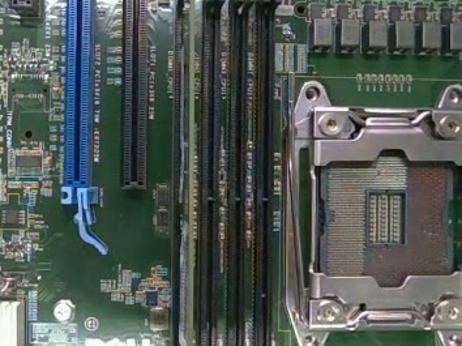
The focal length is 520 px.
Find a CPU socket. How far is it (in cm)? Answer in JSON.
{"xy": [390, 240], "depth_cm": 19.4}
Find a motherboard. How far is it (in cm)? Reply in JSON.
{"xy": [114, 123], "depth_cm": 19.4}
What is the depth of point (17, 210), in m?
0.192
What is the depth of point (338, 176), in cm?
19.3
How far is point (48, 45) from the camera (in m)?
0.194
